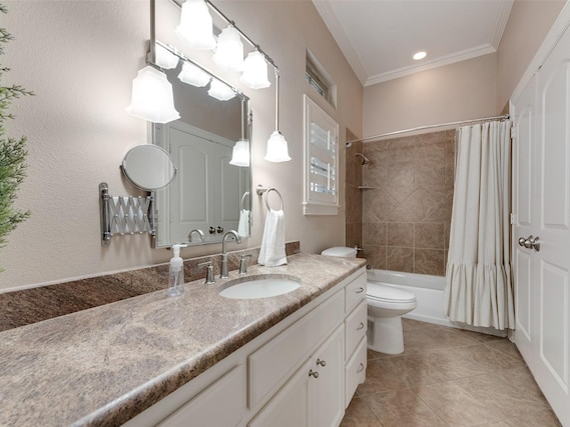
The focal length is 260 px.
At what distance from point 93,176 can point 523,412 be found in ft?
7.76

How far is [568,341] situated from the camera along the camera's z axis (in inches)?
48.3

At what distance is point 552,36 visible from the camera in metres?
1.39

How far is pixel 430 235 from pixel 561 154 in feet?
5.81

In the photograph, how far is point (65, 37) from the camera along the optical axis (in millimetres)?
736

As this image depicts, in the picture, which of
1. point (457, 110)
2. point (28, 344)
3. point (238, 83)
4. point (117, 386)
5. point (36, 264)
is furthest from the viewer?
point (457, 110)

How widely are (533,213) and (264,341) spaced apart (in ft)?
6.30

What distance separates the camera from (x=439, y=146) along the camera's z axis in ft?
9.64

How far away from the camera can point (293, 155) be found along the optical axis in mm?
1874

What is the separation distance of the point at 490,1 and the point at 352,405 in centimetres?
324

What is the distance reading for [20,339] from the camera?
0.58 meters

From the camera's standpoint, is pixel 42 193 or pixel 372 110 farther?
pixel 372 110

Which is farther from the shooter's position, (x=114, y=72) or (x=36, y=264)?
(x=114, y=72)

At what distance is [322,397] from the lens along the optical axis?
41.7 inches

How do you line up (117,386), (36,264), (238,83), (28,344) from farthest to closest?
(238,83)
(36,264)
(28,344)
(117,386)

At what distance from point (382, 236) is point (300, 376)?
2.65m

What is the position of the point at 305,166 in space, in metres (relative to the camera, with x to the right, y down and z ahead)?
(0.16, -0.36, 1.99)

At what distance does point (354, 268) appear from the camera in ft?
4.56

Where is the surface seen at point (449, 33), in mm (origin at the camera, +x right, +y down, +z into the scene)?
(1610, -1767, 2511)

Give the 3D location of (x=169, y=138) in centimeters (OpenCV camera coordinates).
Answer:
(-45, -29, 102)

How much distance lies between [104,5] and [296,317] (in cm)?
118

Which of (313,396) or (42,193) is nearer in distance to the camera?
(42,193)

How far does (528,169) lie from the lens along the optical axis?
1749 millimetres
